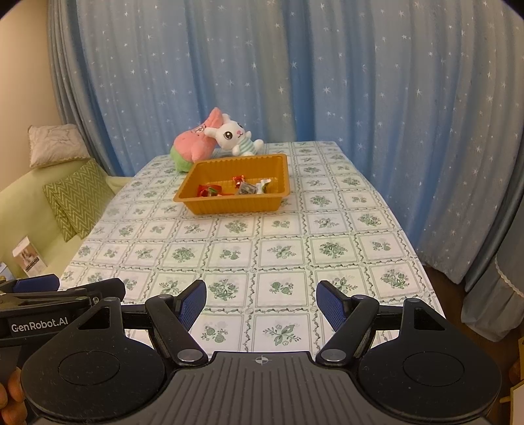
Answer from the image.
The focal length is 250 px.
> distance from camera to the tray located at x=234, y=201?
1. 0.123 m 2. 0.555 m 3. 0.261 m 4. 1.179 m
2.
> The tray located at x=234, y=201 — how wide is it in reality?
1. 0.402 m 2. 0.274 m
2.
